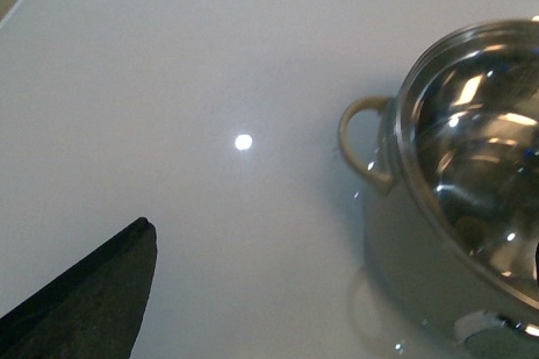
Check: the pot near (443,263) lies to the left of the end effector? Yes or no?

no

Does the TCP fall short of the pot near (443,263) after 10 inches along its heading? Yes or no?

no

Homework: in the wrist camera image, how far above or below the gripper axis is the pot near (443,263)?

Shift 5.2 inches down to line up.

